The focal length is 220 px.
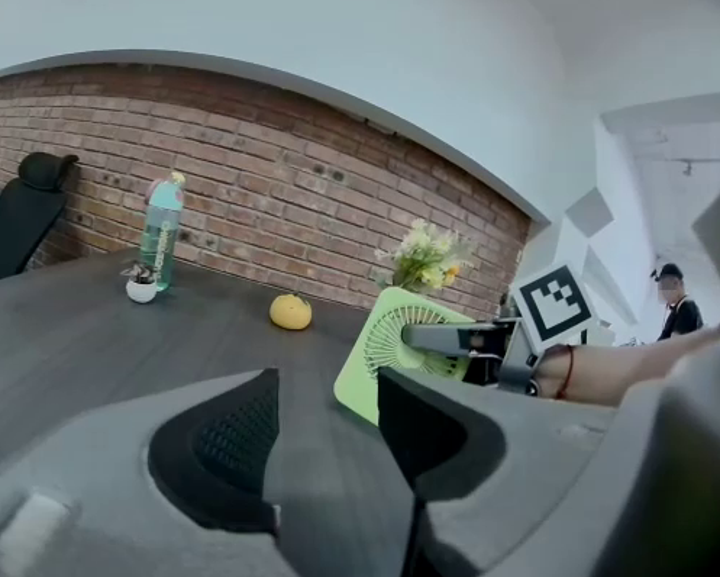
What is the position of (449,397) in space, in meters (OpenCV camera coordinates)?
(0.036, 0.043, 0.081)

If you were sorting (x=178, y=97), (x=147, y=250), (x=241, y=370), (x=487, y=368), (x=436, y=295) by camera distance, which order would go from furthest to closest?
(x=436, y=295) > (x=178, y=97) > (x=147, y=250) > (x=241, y=370) > (x=487, y=368)

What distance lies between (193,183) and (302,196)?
0.386m

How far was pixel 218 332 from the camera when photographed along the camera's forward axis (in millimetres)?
371

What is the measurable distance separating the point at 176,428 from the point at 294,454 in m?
0.224

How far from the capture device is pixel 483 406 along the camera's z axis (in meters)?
0.072

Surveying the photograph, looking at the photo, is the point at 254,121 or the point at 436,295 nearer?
the point at 254,121

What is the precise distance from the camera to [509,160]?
0.745 metres

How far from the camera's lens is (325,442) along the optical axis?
25.0cm

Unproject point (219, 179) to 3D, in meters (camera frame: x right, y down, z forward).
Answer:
(-0.468, -0.360, 0.587)

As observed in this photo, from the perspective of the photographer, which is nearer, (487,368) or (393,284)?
(487,368)

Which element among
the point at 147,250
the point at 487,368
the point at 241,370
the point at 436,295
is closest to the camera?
the point at 487,368

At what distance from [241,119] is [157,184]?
1.384 ft

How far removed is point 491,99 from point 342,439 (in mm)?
1194

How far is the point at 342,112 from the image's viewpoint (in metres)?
0.636

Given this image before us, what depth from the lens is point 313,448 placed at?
0.235m

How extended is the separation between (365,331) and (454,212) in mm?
816

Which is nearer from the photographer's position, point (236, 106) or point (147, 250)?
point (147, 250)

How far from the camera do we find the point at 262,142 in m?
0.595

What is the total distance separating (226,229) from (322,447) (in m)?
0.693

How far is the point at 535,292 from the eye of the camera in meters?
0.169

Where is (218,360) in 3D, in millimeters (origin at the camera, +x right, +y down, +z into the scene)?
(-223, 121, 305)

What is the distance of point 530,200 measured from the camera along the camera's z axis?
83.3 cm
